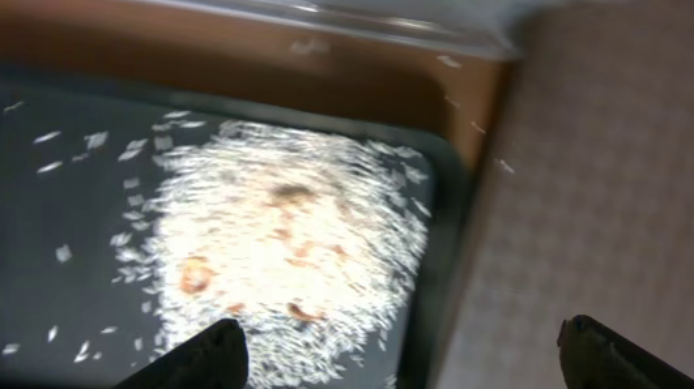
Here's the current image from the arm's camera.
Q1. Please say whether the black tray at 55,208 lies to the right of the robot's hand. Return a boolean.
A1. False

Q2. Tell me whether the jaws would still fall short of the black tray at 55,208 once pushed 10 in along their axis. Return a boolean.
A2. False

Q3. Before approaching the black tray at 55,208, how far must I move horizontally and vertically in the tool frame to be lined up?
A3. 6.9 in left, then 1.2 in down

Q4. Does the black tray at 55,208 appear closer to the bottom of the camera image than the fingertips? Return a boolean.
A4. False

